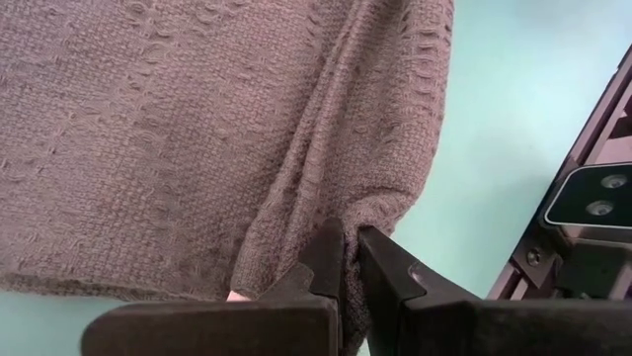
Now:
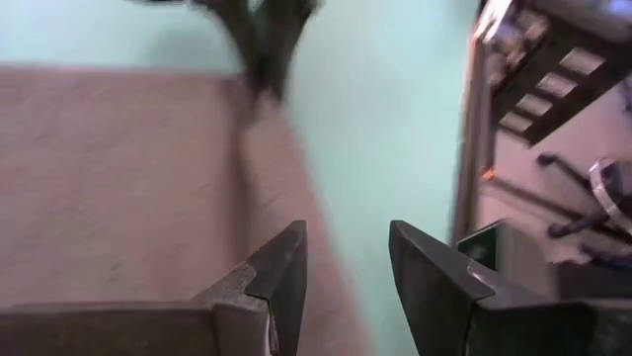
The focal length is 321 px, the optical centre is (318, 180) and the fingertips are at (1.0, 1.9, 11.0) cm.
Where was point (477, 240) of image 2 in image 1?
[612, 171]
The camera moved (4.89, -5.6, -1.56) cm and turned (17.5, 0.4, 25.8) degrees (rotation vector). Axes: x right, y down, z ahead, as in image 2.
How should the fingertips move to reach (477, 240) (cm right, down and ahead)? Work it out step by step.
Same point in image 1: (612, 171)
Lens distortion: small
Corrected for the turn = (612, 171) rotated by (-17.5, -0.4, -25.8) degrees = (590, 142)
Disparity in x = 590 − 477 = 113 px
Pixels from centre = 590 − 318 = 272 px
Depth = (focal length × move right − pixels from centre × move ahead) / disparity = (321 × 4.89 − 272 × (-1.56)) / 113 = (1569.69 − (-424.32)) / 113 = 1994.01 / 113 = 17.6 cm
Right of the camera = (x − centre x) × depth / focal length = (477 − 318) × 17.6 / 321 = 8.7 cm
Down from the camera = (y − centre y) × depth / focal length = (240 − 180) × 17.6 / 321 = 3.3 cm
From the fingertips = (right, down, depth) − fingertips = (8.7, 3.3, 17.6) − (1.0, 1.9, 11.0) = (7.7, 1.4, 6.6) cm
Between the fingers? no
